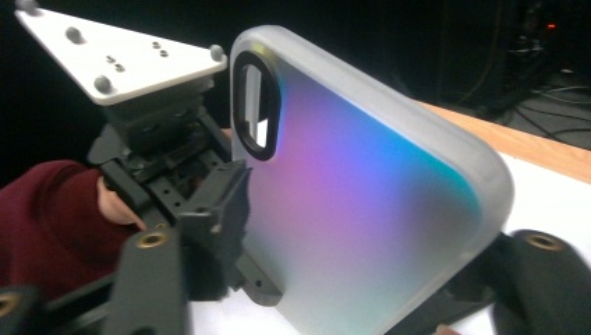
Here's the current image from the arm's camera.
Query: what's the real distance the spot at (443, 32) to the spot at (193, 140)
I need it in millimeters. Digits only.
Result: 1489
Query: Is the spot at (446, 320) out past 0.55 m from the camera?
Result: Nope
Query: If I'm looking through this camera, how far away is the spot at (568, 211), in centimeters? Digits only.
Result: 31.0
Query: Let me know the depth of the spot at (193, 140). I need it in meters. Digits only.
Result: 0.182
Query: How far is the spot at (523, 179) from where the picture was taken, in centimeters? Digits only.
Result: 35.7
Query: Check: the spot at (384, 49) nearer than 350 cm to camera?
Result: Yep
